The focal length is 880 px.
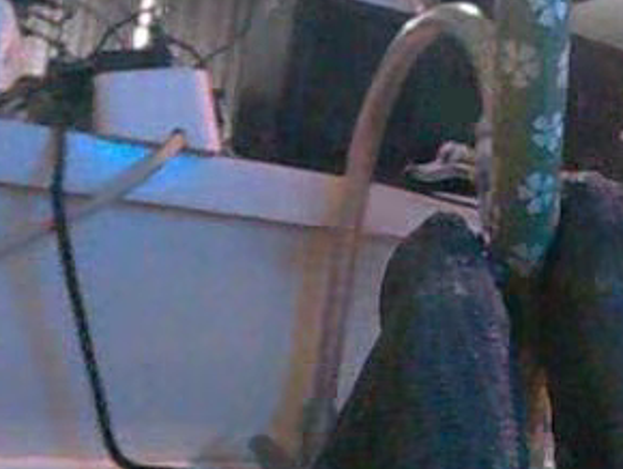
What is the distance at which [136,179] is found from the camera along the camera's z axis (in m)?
0.542

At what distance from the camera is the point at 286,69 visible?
68.7 cm

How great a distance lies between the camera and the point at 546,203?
0.298ft

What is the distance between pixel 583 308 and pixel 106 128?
0.477 meters

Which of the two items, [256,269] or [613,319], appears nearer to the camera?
[613,319]

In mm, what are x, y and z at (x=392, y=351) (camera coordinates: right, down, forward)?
(7, 10, 73)

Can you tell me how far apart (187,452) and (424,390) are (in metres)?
0.543

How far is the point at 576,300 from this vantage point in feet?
0.266

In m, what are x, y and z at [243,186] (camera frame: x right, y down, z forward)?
(-0.042, -0.031, 0.571)

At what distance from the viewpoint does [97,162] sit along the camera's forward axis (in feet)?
1.746

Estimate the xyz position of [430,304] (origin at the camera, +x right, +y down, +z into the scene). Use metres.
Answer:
(0.011, 0.006, 0.076)

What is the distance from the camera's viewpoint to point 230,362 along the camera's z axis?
59.0 centimetres

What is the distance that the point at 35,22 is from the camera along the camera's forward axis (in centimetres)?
59.1

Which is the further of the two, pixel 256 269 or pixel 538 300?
pixel 256 269

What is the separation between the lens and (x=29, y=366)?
558 millimetres

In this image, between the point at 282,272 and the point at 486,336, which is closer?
the point at 486,336

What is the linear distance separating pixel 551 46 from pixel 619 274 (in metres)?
0.024

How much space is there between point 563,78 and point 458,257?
0.072 feet

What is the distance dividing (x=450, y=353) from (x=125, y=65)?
0.497 m

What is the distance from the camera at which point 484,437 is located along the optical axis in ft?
0.208
